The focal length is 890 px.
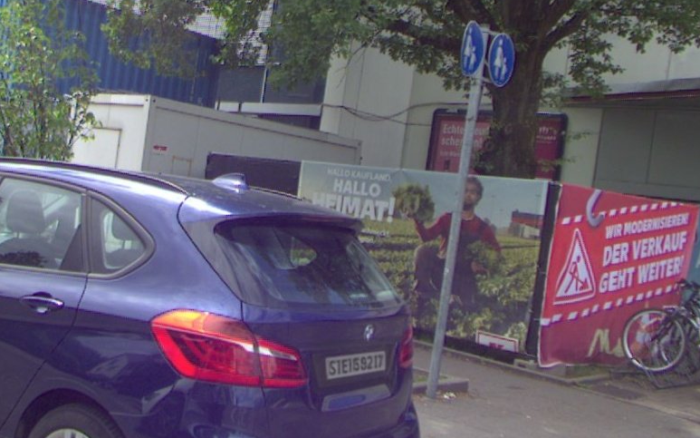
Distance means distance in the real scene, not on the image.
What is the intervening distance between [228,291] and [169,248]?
30 cm

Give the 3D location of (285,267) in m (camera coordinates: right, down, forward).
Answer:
(-0.35, 0.24, 4.79)

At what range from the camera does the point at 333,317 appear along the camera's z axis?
347cm

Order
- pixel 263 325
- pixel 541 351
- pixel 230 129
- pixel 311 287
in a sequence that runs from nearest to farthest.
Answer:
pixel 263 325, pixel 311 287, pixel 541 351, pixel 230 129

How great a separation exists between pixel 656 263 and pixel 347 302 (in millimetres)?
9127

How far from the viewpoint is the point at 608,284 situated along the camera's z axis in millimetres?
11296

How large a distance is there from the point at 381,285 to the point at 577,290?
22.5 feet

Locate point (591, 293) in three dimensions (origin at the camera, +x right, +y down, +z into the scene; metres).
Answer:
(2.62, 0.80, 10.98)

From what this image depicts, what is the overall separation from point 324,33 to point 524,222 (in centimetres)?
307

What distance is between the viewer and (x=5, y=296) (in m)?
3.57

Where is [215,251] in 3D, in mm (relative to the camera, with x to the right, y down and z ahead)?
(-494, 115, 3256)

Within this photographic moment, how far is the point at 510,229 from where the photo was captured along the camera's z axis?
10631mm

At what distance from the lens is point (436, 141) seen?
2629 cm

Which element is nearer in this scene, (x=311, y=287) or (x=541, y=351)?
(x=311, y=287)

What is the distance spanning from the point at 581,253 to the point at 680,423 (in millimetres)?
2331

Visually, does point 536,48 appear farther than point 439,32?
No

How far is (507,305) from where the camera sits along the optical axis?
10.6 meters

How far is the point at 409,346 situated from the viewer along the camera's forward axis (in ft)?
13.8

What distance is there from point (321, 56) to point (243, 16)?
14727 millimetres

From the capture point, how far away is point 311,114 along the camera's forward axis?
2525 centimetres

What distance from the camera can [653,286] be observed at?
12.1 m

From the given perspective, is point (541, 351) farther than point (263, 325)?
Yes

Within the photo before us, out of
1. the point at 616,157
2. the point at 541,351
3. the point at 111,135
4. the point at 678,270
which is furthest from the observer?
the point at 616,157
